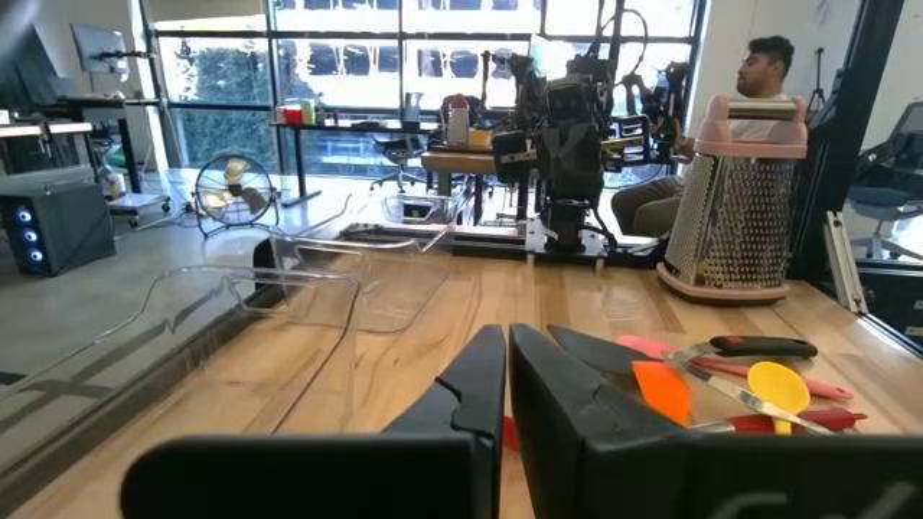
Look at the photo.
**To aim at the yellow spoon near x=776, y=384, where should the TCP go, across and up or down? No need to be exact.**
25 cm right; 17 cm down

**How far is it, along the gripper's heading, from the fingertips to the yellow spoon near x=776, y=384? No need to be exact.**
23 cm

